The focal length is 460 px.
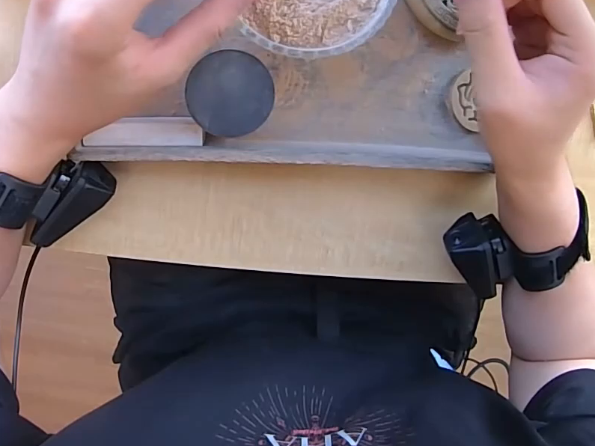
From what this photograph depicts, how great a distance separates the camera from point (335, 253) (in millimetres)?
334

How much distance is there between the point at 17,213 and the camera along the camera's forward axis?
22.8 centimetres

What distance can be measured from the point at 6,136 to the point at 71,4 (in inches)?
3.70

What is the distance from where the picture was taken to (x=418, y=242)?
337 millimetres

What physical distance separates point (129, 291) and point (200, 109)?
0.306 meters

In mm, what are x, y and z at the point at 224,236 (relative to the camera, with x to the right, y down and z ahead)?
(-51, 10, 321)

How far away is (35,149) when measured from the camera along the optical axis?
0.206m

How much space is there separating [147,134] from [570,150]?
32.0 cm

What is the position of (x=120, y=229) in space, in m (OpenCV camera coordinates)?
(-0.126, 0.005, 0.313)

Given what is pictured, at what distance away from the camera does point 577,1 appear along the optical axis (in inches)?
6.09

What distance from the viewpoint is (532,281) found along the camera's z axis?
283 millimetres

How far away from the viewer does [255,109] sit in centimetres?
24.1

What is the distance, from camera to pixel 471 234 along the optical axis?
295 millimetres

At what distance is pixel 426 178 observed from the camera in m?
0.316

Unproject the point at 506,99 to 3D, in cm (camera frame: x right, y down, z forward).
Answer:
(9.4, -5.2, 18.4)
